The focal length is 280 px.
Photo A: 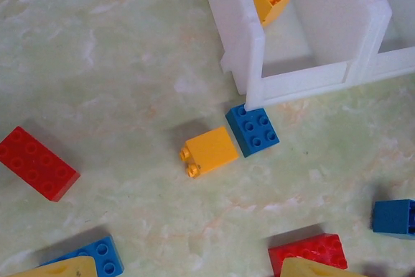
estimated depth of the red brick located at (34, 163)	231 millimeters
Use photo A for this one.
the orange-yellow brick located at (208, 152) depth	244 millimeters
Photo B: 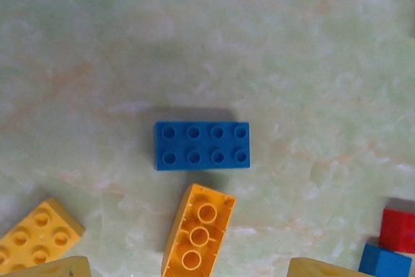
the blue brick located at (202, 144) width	32 millimeters
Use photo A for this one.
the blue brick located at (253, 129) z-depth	263 millimeters
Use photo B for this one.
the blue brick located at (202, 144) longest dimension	65 millimeters
